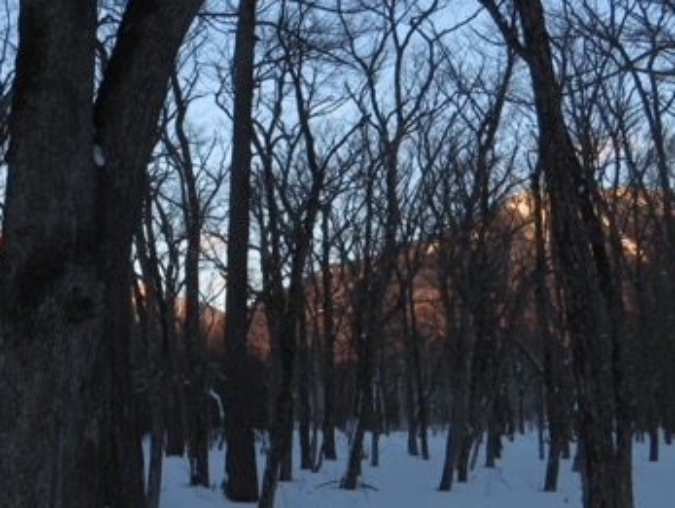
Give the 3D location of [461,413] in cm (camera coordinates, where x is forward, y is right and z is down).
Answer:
(2014, 238, 312)

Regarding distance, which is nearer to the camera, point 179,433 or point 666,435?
point 179,433

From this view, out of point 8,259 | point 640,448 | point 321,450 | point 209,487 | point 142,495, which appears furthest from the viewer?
point 640,448

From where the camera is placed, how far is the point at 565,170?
692cm

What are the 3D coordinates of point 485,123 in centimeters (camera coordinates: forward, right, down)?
(1924, 285, -258)

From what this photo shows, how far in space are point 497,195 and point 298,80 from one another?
12005 mm

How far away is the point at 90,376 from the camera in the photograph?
4.37 meters

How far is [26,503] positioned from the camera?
4.26 metres

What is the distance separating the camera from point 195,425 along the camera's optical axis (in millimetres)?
18970

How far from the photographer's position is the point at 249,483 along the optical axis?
15.0m

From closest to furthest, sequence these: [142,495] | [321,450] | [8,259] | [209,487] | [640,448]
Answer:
[8,259] → [142,495] → [209,487] → [321,450] → [640,448]

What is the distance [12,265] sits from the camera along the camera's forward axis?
4297 millimetres

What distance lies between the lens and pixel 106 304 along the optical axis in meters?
4.42

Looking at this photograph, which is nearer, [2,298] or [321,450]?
[2,298]

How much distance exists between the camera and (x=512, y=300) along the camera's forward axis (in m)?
23.9

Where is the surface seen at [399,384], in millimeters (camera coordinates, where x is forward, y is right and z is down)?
(64697, 3797, 8317)

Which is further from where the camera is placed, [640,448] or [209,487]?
[640,448]

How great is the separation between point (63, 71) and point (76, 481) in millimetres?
1913

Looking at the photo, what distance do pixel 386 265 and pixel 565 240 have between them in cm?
1222

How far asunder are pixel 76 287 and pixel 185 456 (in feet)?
83.1

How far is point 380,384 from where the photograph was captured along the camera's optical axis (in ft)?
110

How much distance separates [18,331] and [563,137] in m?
4.18

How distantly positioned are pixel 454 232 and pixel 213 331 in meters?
22.2
